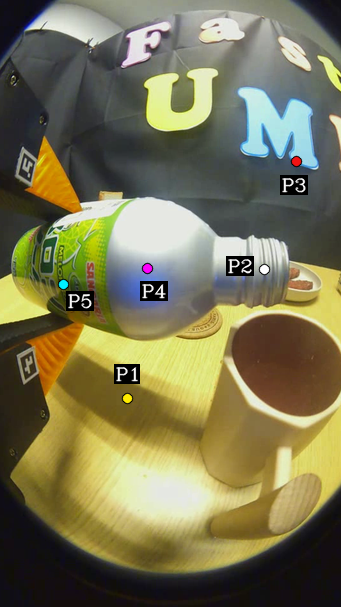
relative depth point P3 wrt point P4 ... 39.0 cm.
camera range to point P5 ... 8.8 cm.
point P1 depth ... 19.7 cm.
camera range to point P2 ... 7.2 cm.
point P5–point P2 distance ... 10.1 cm.
